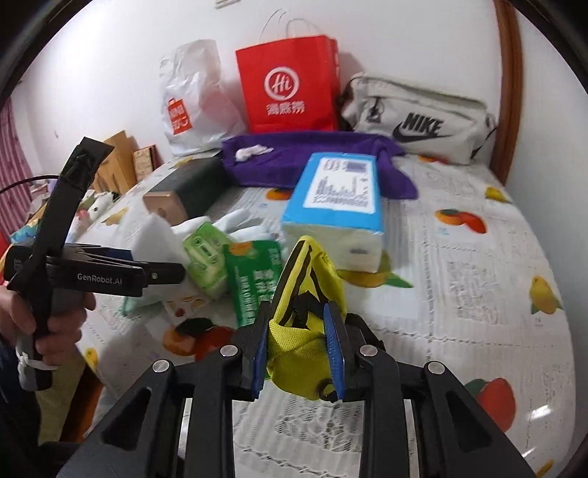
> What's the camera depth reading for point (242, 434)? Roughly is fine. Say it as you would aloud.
twelve centimetres
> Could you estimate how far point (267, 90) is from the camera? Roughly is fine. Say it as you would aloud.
forty-five centimetres
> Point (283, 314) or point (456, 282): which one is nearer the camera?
point (283, 314)
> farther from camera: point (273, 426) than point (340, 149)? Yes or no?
no
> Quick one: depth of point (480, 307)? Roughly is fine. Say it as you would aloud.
sixteen centimetres
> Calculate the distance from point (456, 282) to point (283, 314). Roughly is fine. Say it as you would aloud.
nineteen centimetres
